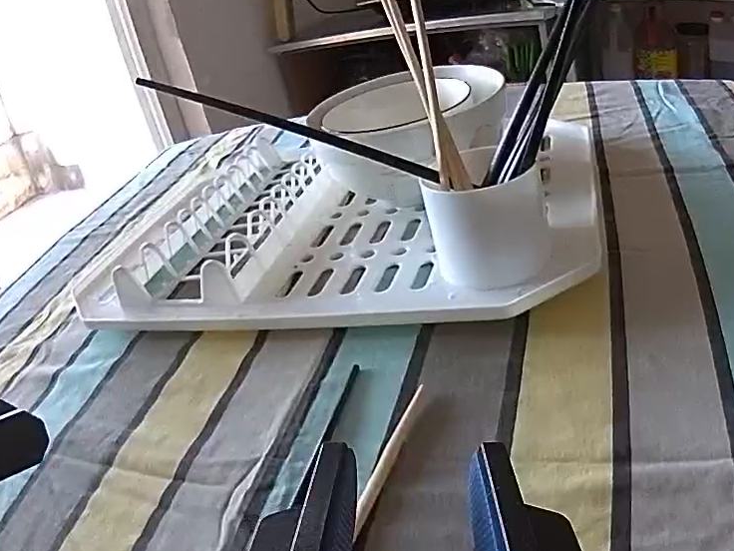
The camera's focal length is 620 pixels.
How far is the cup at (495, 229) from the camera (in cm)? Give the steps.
Actual size ≈ 6.3 cm
Opposite edges: (432, 239), (547, 222)
Size in pixels = √((547 − 432)² + (239 − 222)²) = 116 px
Depth = focal length × actual size / size in pixels = 620 × 6.3 / 116 = 33.7 cm
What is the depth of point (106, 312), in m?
0.412
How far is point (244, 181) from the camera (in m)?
0.560
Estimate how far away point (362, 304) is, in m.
0.354
